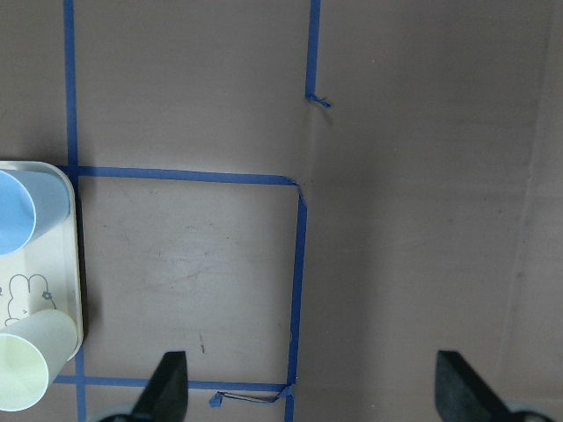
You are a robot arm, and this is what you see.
### How far is the white cup at <32, 369> from where the fingertips are, in cm?
40.5 centimeters.

